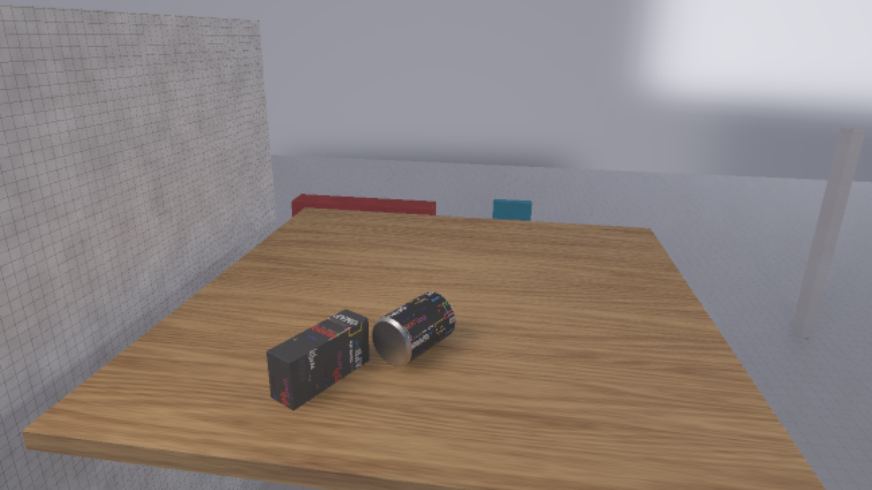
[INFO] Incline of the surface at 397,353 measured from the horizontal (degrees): 90
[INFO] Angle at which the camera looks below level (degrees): 22
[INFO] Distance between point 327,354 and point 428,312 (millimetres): 155
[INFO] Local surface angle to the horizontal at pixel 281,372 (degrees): 90
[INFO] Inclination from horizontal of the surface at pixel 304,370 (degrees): 90
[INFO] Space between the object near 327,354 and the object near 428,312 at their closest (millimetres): 8
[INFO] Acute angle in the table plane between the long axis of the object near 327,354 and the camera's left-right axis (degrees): 54
